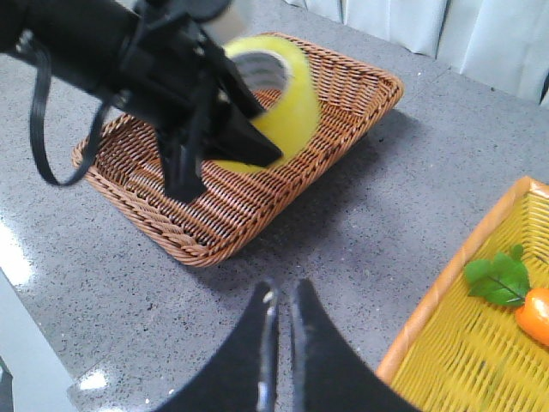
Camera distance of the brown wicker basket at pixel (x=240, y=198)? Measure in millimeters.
approximately 474 millimeters
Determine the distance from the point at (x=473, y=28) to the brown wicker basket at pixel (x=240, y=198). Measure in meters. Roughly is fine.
approximately 0.40 meters
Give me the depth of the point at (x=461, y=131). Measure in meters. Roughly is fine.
approximately 0.54 meters
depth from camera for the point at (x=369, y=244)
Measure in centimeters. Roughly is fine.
approximately 44 centimeters
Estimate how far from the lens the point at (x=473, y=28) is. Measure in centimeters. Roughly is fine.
approximately 58 centimeters
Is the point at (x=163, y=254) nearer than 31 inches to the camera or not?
yes
